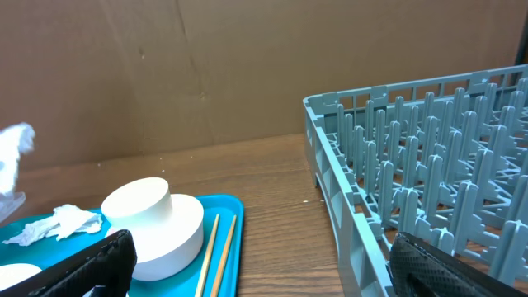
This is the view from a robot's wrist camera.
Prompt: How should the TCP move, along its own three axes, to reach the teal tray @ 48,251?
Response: In the end effector's own frame, reaching the teal tray @ 48,251 takes a move of 31.3 cm to the left, 22.7 cm down and 21.5 cm forward.

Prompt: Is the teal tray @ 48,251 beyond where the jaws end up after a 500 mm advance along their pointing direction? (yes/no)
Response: no

